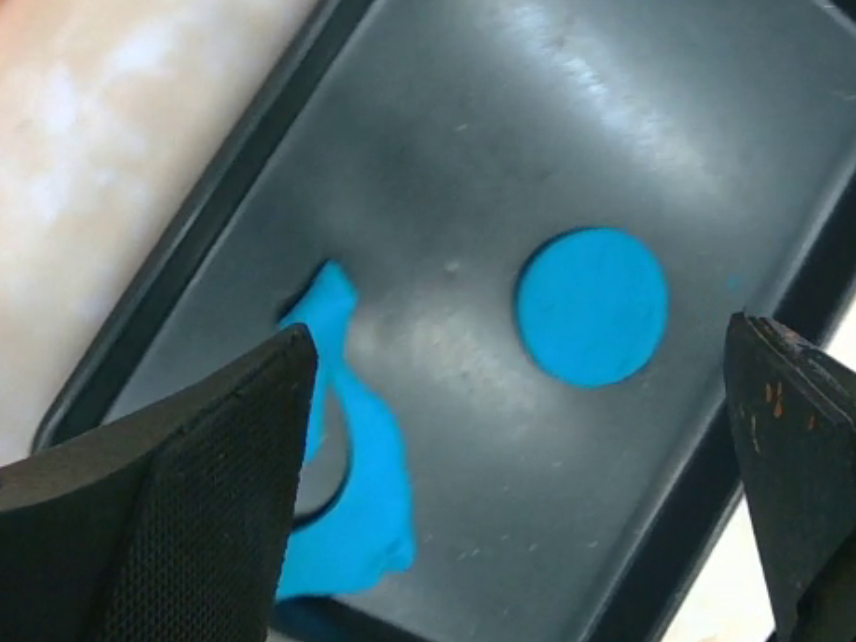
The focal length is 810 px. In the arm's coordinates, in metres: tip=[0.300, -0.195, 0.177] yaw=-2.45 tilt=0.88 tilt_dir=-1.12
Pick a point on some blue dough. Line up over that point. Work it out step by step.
Blue dough: pixel (592, 286)
Going straight down, the gripper lands at: (414, 274)
Offset right in the picture ~ 0.071 m
Offset up in the picture ~ -0.005 m
Picture right, in the arm's axes = (cos(yaw), sin(yaw)) = (cos(-2.45), sin(-2.45)) = (-0.770, -0.638)
Picture up, in the arm's axes = (-sin(yaw), cos(yaw)) = (0.638, -0.770)
Move = offset right * picture right + offset up * picture up = 0.071 * (-0.770, -0.638) + (-0.005) * (0.638, -0.770) = (-0.058, -0.041) m
Target = tip + move = (0.300, -0.195) + (-0.058, -0.041) = (0.242, -0.236) m
Length of the move = sqrt((-0.058)**2 + (-0.041)**2) = 0.071 m
Lined up before moving (within 0.02 m)? 0.071 >= 0.02, so no
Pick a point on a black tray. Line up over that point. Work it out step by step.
Black tray: pixel (608, 47)
Going straight down, the gripper lands at: (414, 274)
Offset right in the picture ~ 0.077 m
Offset up in the picture ~ 0.090 m
Picture right, in the arm's axes = (cos(yaw), sin(yaw)) = (cos(-2.45), sin(-2.45)) = (-0.770, -0.638)
Picture up, in the arm's axes = (-sin(yaw), cos(yaw)) = (0.638, -0.770)
Move = offset right * picture right + offset up * picture up = 0.077 * (-0.770, -0.638) + 0.090 * (0.638, -0.770) = (-0.002, -0.118) m
Target = tip + move = (0.300, -0.195) + (-0.002, -0.118) = (0.298, -0.313) m
Length of the move = sqrt((-0.002)**2 + (-0.118)**2) = 0.118 m
Lined up before moving (within 0.02 m)? 0.118 >= 0.02, so no
